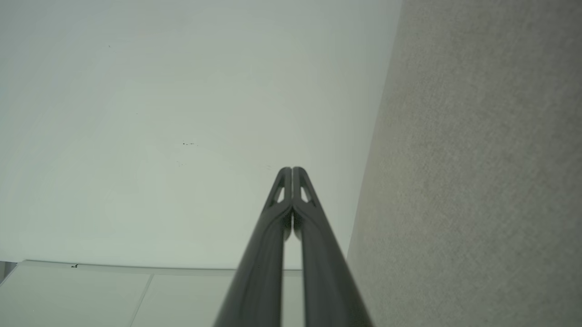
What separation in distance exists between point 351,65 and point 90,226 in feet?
3.765

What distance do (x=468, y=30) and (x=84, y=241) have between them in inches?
54.18

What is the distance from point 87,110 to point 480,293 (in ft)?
2.939

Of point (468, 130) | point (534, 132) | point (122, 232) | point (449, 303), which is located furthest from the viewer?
point (122, 232)

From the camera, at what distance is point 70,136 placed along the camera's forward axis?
658 mm

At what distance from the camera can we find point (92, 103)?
0.607 meters

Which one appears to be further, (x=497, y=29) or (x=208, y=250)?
(x=208, y=250)

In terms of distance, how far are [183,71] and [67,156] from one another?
1.712 feet

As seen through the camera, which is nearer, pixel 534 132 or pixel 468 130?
pixel 534 132

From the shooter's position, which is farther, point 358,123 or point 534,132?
point 358,123

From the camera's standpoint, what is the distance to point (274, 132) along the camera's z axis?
2.136 ft

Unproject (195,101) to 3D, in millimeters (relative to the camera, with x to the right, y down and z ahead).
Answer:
(-261, -165, 606)

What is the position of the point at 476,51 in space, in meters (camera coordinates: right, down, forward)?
(0.138, -0.081, 0.157)

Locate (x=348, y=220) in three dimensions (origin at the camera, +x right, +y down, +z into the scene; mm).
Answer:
(226, 230, 848)

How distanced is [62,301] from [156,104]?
82.8 cm

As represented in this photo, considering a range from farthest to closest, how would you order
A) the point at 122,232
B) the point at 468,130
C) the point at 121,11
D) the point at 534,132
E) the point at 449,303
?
the point at 122,232 → the point at 121,11 → the point at 449,303 → the point at 468,130 → the point at 534,132

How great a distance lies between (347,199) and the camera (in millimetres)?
791

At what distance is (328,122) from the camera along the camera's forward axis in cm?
63.1

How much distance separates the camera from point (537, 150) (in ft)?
0.389

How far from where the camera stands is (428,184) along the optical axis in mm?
215

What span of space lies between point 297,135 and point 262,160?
0.141 m

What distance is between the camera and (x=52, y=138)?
659 millimetres

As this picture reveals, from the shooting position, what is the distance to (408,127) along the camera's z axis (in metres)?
0.255
